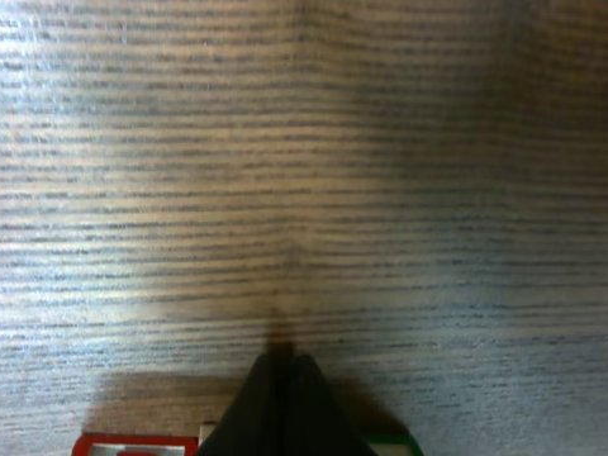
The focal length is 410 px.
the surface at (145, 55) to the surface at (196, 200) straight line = 28 millimetres.
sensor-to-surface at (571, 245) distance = 98 millimetres.
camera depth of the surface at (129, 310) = 90 millimetres.
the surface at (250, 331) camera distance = 96 millimetres.
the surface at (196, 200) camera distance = 82 millimetres.
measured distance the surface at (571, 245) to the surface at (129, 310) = 103 millimetres.
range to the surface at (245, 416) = 64 millimetres.
